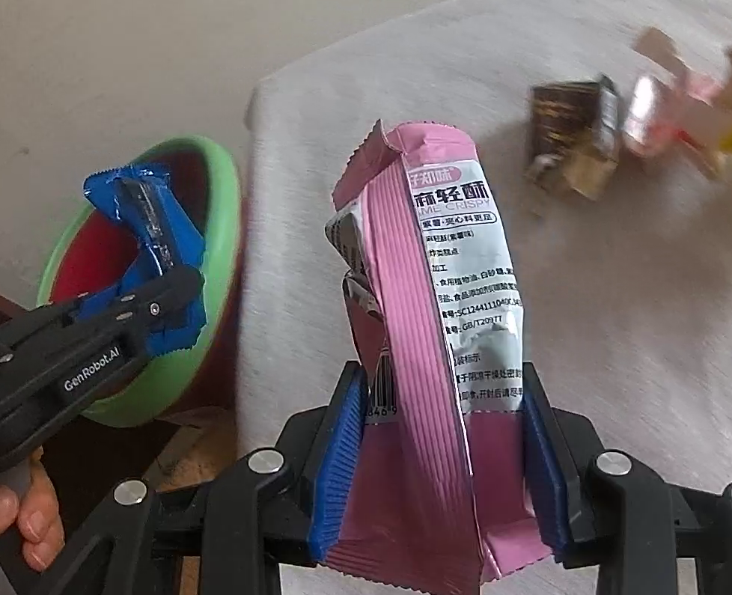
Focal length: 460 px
* **nearer the camera, the spot at pixel (558, 296) or the spot at pixel (558, 585):** spot at pixel (558, 585)
* **camera-to-spot at pixel (233, 286) distance (cm):** 29
* **nearer item, the spot at pixel (421, 335) vs the spot at pixel (347, 29):** spot at pixel (421, 335)
* **depth to the spot at pixel (673, 419) (cm):** 17
